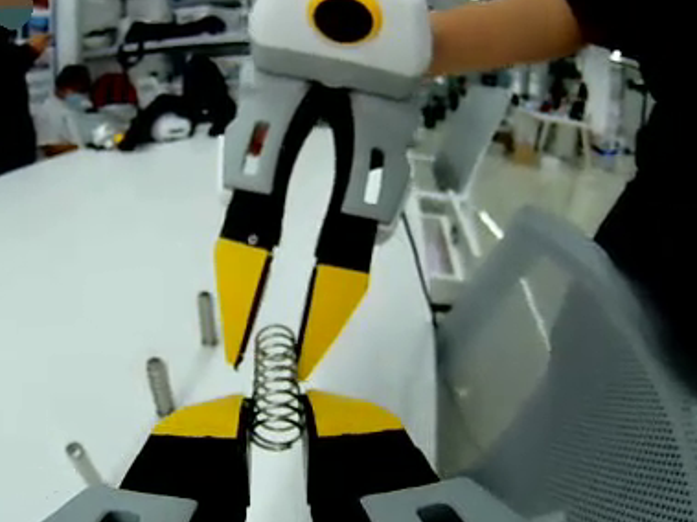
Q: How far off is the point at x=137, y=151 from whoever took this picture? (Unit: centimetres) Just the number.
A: 110.4
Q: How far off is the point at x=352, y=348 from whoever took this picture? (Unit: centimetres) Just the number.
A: 38.1
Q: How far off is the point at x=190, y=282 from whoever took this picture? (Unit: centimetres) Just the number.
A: 45.3
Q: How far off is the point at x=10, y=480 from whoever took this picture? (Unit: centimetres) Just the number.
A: 16.8
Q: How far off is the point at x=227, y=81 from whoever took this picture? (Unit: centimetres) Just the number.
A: 218.8
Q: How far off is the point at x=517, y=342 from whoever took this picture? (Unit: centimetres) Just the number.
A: 30.9
